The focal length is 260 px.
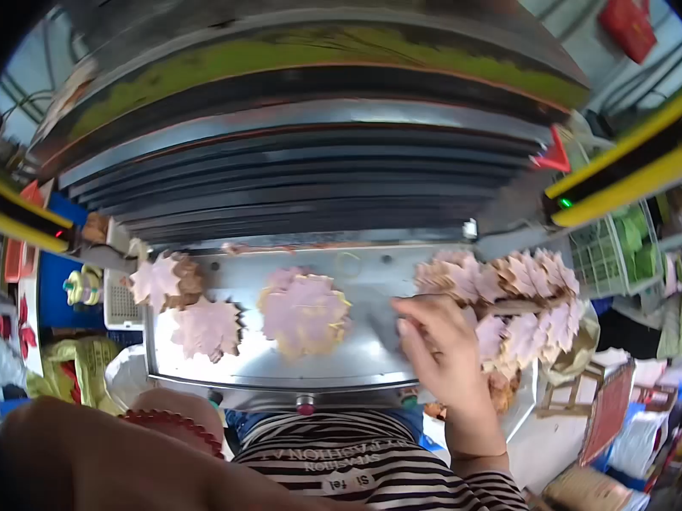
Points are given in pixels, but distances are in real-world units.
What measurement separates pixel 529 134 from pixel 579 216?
3.11 inches

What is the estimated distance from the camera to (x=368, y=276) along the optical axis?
36.7 centimetres

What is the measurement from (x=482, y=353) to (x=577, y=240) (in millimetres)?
574

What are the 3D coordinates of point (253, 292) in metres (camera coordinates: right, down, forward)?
(-0.125, 0.053, 0.357)

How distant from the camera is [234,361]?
0.329 meters

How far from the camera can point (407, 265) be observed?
36.3cm

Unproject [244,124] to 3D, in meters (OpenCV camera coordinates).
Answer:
(-0.066, -0.088, 0.153)

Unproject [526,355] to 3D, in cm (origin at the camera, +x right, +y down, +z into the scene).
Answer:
(25.8, 14.1, 28.1)

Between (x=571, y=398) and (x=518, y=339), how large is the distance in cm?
117.5

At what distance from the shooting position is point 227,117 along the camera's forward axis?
15.0cm

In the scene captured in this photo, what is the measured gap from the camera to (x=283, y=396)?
1.297ft

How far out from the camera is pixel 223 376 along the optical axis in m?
0.329

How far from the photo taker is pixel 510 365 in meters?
0.296

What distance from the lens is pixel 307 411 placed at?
1.081 ft

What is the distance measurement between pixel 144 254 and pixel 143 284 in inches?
2.70

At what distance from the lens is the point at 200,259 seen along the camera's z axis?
348 mm

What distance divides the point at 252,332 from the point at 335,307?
0.421 ft
